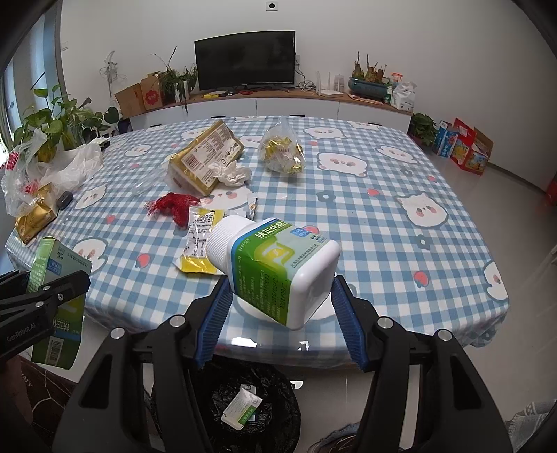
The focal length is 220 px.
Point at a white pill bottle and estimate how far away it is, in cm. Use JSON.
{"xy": [281, 266], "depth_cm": 8.8}
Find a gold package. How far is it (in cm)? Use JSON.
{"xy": [217, 144], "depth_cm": 35.1}
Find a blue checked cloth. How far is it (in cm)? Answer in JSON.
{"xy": [414, 255], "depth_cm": 24.8}
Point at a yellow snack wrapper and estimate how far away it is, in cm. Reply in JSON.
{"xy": [192, 260], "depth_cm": 22.9}
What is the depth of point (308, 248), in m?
0.096
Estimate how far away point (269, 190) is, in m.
0.335
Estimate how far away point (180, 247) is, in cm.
25.6
